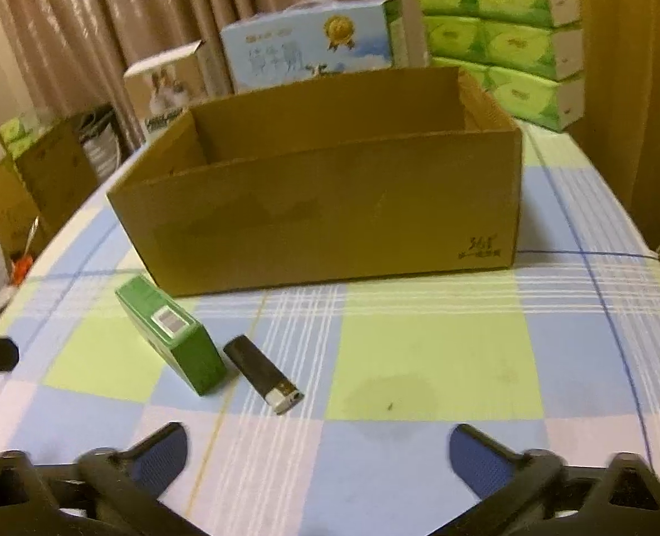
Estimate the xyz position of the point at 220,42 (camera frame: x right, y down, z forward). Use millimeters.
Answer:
(-400, -873, 1386)

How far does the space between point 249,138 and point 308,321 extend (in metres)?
0.276

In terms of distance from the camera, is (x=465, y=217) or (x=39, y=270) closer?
(x=465, y=217)

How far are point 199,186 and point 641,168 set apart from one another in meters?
0.880

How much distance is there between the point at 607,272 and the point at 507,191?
13.4cm

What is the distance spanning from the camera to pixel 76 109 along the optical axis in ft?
5.366

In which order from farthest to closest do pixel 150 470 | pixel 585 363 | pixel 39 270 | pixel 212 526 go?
1. pixel 39 270
2. pixel 585 363
3. pixel 212 526
4. pixel 150 470

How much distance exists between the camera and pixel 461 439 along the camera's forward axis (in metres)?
0.111

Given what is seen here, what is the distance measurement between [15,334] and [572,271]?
621 mm

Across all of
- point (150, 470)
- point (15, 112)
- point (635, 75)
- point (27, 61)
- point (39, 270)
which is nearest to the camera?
point (150, 470)

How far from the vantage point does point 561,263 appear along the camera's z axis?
34.1 cm

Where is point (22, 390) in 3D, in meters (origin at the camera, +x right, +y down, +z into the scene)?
(-0.320, 0.115, 0.334)

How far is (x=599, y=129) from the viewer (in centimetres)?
67.2

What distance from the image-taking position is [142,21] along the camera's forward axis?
1.322 meters

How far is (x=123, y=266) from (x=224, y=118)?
0.219m

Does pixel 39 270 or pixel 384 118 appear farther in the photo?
pixel 39 270

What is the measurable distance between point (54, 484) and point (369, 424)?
0.715 feet

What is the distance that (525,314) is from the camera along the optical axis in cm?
30.5

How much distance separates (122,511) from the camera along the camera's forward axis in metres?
0.058

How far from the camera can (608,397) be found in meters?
0.232

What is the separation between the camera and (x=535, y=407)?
242 mm

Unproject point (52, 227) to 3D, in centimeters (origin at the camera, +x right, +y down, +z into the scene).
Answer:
(-87.5, -15.9, 111.7)

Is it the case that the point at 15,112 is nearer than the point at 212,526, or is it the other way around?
the point at 212,526
